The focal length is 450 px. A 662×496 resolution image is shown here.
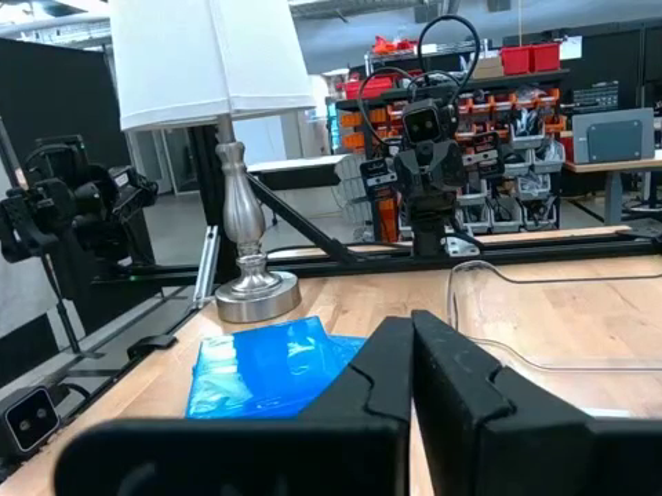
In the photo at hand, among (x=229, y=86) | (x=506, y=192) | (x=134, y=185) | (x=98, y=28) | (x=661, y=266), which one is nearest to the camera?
(x=229, y=86)

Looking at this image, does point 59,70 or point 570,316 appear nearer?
point 570,316

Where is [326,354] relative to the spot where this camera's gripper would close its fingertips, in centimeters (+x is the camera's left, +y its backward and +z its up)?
(2.3, -34.0, -8.7)

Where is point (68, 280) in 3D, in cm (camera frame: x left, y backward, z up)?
(144.1, -257.2, -17.9)

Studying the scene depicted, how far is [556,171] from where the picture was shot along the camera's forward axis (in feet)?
7.184

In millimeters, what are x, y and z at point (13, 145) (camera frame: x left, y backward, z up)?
(1477, -2198, 479)

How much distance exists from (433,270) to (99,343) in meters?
2.619

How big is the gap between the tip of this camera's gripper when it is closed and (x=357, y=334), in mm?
459

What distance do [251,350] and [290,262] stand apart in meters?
0.379

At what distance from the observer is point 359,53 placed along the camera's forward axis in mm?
4525

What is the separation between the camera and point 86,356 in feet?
8.776

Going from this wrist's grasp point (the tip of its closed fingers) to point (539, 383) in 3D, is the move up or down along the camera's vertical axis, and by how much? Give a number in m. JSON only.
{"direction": "down", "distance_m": 0.109}

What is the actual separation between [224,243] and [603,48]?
14.694ft

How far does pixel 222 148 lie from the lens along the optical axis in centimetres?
64.1

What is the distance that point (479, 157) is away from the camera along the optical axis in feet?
1.905

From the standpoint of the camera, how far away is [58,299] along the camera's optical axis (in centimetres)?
256.3

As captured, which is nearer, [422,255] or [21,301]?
[422,255]

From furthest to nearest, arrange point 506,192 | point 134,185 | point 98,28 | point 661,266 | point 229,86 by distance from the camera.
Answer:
point 98,28, point 506,192, point 134,185, point 661,266, point 229,86

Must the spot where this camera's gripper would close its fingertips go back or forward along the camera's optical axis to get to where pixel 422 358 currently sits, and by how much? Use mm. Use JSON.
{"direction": "back", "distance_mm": 22}

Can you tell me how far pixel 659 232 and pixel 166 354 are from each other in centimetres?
77.1

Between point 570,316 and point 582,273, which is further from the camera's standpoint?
point 582,273

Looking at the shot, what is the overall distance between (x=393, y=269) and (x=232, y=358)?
0.372 metres

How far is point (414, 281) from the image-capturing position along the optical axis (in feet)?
2.313

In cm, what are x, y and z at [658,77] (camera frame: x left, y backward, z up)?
(-301.6, -386.7, 157.2)

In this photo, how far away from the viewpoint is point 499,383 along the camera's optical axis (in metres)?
0.067

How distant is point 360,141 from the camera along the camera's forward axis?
2912 millimetres

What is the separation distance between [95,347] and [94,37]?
297.2 centimetres
